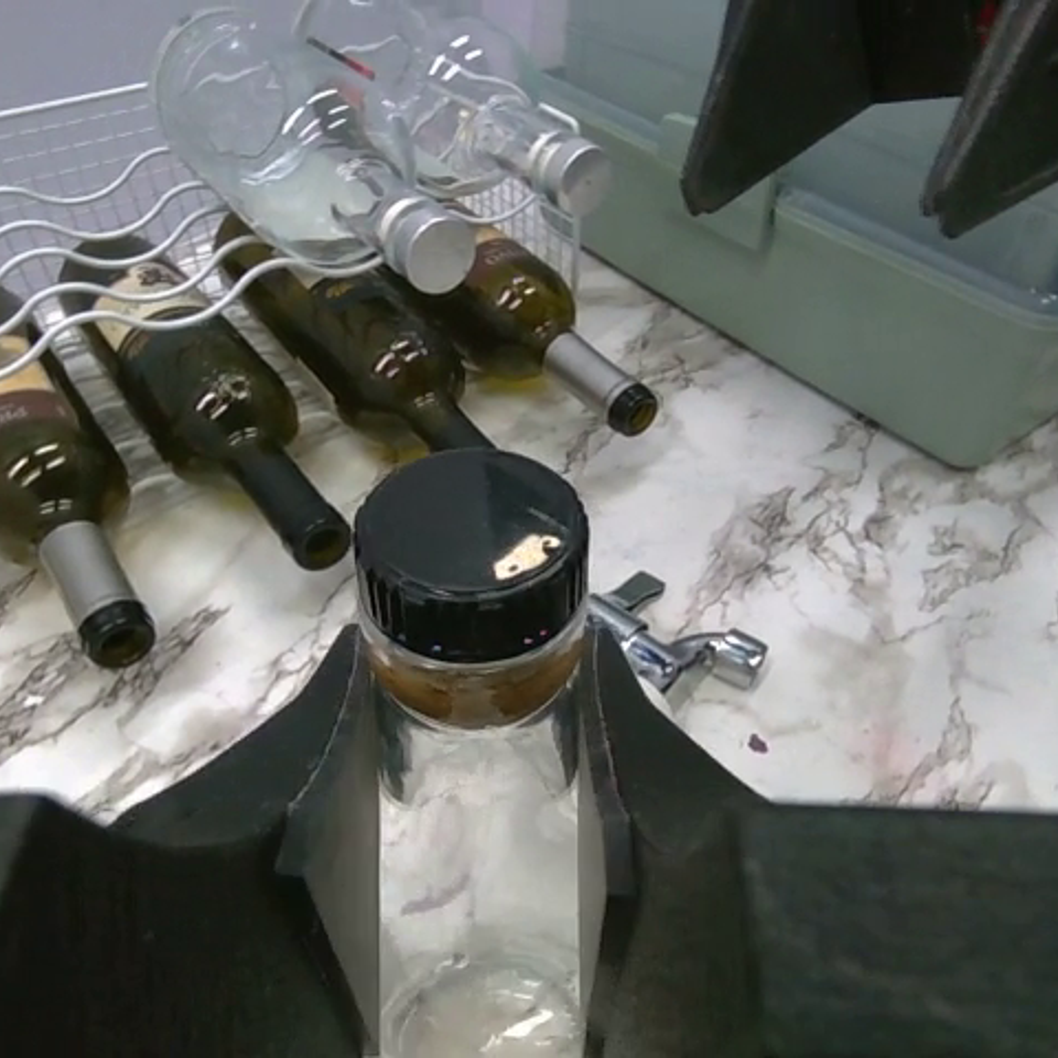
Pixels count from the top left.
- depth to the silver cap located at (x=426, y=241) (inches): 13.9
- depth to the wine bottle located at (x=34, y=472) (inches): 15.3
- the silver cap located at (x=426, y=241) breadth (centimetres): 4.1
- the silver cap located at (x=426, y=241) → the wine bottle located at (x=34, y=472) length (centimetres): 20.8
